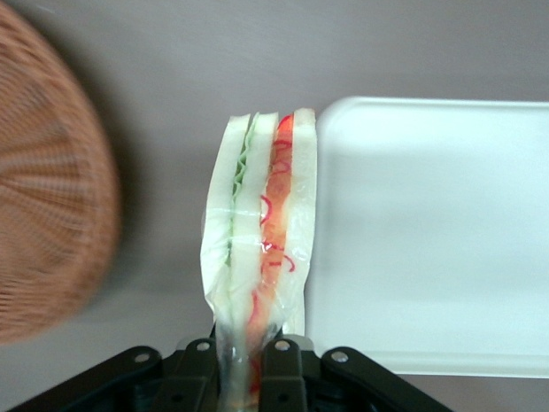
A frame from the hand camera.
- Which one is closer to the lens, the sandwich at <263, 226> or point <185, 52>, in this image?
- the sandwich at <263, 226>
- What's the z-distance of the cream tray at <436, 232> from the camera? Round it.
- 31cm
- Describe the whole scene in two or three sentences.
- A black gripper at the bottom of the view is at a clear-wrapped sandwich with white bread and green and orange-red fillings. To the right is an empty white tray with rounded corners, and to the left is part of a round brown wicker item. Everything is seen against a plain grey surface.
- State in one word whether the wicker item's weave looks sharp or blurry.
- Blurry
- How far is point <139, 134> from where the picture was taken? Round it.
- 29cm
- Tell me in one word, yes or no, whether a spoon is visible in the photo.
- No
